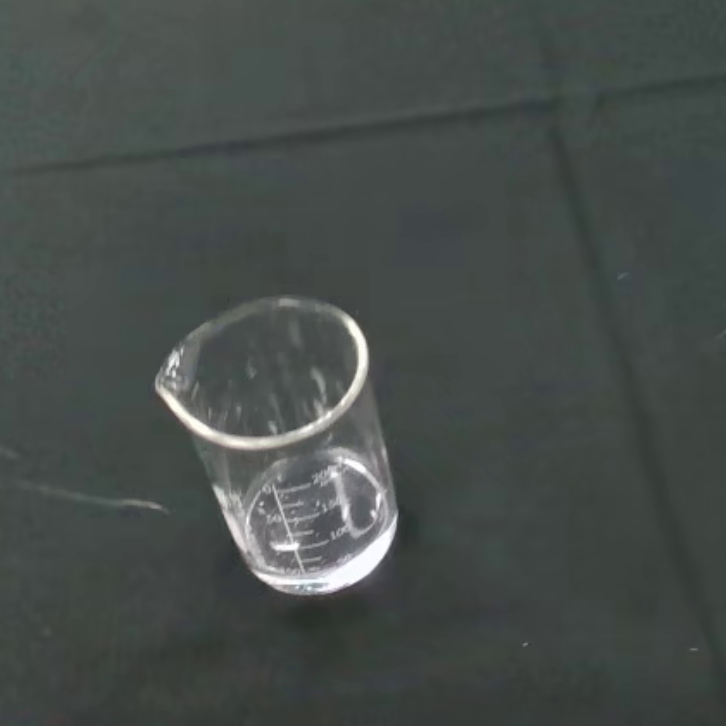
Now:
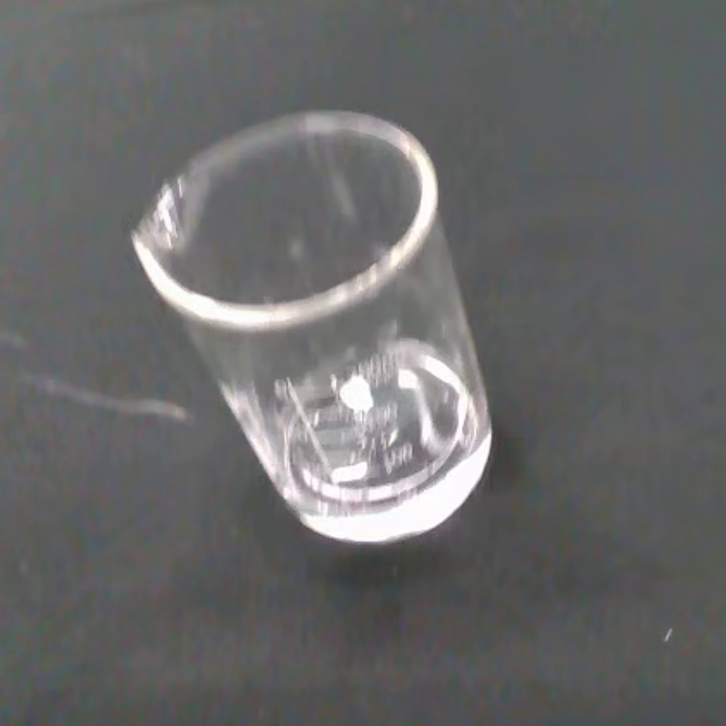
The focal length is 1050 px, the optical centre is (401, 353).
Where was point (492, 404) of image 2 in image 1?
[397, 490]
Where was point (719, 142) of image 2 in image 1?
[544, 291]
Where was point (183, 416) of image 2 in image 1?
[159, 508]
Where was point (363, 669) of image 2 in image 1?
[318, 685]
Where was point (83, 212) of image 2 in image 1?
[51, 346]
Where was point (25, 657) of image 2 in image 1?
[58, 698]
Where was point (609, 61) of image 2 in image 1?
[461, 225]
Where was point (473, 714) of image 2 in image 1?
[398, 708]
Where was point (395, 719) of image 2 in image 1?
[344, 717]
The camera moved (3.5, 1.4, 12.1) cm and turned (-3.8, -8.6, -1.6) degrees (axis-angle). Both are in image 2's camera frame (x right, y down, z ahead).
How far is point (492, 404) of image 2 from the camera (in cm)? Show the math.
Match in image 1: (397, 490)
Lens distortion: small
Without the rotation = (397, 490) rotated by (3.8, 8.6, 1.6) degrees = (552, 423)
Shift in x = 552 − 492 = 60 px
Pixels from centre = 552 − 401 = 151 px
Depth = (focal length × move right − pixels from centre × move ahead) ÷ shift = (1050 × 3.5 − 151 × 12.1) ÷ 60 = (3675 − 1827.1) ÷ 60 = 1847.9 ÷ 60 = 30.8 cm
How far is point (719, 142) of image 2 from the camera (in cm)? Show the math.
Match in image 1: (544, 291)
Lens distortion: small
Without the rotation = (544, 291) rotated by (3.8, 8.6, 1.6) degrees = (713, 224)
Shift in y = 224 − 142 = 82 px
Pixels from centre = 224 − 353 = -129 px
Depth = (focal length × move down − pixels from centre × move ahead) ÷ shift = (1050 × 1.4 − (-129) × 12.1) ÷ 82 = (1470 − (-1560.9)) ÷ 82 = 3030.9 ÷ 82 = 37.0 cm
